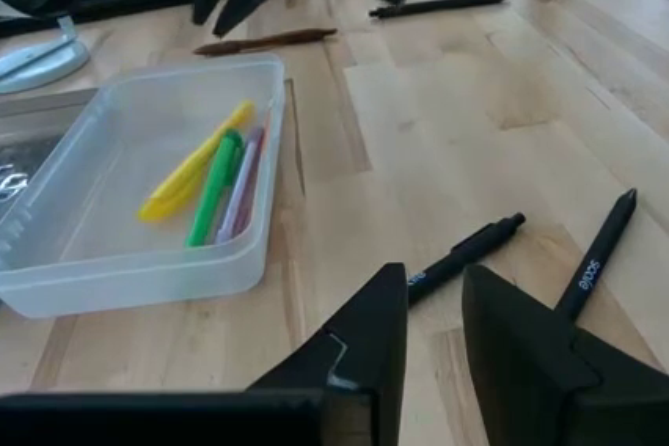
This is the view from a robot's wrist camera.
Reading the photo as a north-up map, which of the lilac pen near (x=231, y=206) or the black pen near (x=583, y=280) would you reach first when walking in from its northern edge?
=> the lilac pen
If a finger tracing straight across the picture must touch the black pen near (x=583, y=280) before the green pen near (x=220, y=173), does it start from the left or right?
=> right
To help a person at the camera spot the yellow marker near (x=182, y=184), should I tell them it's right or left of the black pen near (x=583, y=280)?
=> left
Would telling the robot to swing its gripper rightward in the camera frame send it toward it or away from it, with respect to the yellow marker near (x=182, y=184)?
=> away from it
